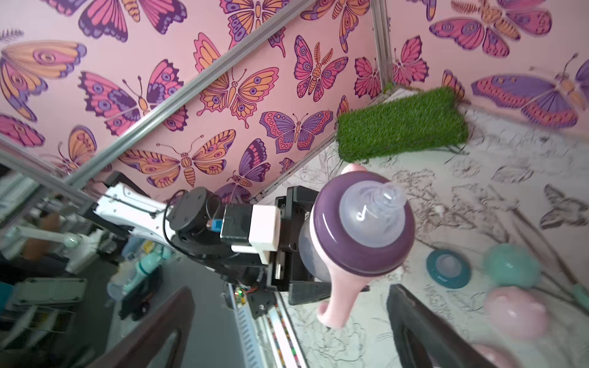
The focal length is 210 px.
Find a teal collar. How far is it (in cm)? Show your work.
Location: (447, 268)
Edges: (440, 284), (456, 252)
Span in pixels = sqrt((456 - 440)**2 + (284 - 252)**2) = 36 px
Actual span ~ 6.4 cm
Depth = focal length * actual span / span in pixels = 210 * 6.4 / 36 = 37.3 cm
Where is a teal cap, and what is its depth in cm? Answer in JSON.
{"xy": [512, 266], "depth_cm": 33.8}
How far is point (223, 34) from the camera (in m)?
0.54
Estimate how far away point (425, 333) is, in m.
0.07
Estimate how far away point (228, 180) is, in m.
0.77
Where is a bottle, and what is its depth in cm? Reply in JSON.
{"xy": [363, 229], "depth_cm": 11.9}
